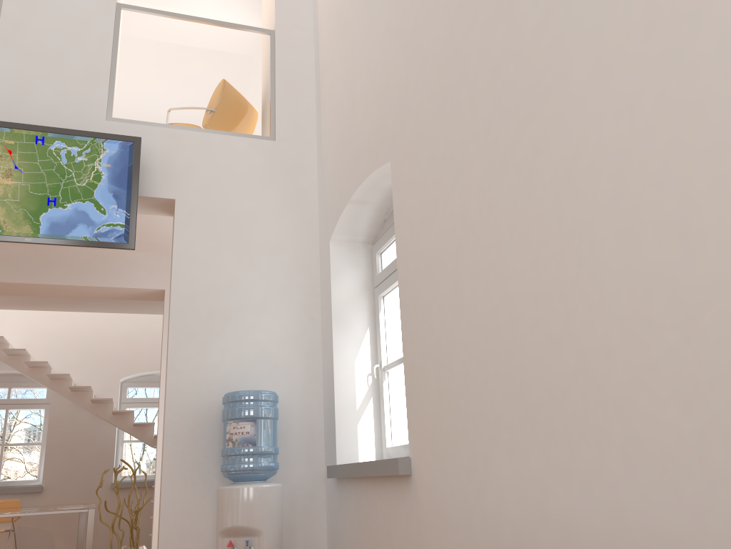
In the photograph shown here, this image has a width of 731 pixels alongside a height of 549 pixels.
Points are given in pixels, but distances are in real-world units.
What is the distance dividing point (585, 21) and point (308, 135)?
3.58 m

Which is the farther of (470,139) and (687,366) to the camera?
(470,139)

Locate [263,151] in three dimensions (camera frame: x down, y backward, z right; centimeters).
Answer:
(-101, -518, -84)

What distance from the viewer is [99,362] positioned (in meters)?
10.3

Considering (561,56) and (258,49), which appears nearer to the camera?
(561,56)

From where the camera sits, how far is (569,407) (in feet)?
6.43

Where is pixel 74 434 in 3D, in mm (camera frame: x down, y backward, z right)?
(2476, -9826, -4515)

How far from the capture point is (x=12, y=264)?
260 inches

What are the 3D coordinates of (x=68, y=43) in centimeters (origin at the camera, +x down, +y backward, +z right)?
(-180, -492, -231)

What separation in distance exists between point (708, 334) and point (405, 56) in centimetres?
247

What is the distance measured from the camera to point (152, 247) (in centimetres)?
689

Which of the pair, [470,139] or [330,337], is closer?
[470,139]

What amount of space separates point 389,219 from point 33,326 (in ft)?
25.8

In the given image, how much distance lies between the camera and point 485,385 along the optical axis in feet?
8.04

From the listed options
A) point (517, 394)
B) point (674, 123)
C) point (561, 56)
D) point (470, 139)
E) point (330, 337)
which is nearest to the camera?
point (674, 123)

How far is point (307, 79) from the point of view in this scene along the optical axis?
5524 mm

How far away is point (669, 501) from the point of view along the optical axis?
5.14ft

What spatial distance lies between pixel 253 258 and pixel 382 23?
78.0 inches

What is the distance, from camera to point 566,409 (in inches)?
77.6

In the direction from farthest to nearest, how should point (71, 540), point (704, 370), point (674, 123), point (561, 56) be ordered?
1. point (71, 540)
2. point (561, 56)
3. point (674, 123)
4. point (704, 370)

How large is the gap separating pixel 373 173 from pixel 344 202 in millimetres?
593

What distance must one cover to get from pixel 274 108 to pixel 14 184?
2.08 meters

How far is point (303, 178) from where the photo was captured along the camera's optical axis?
205 inches
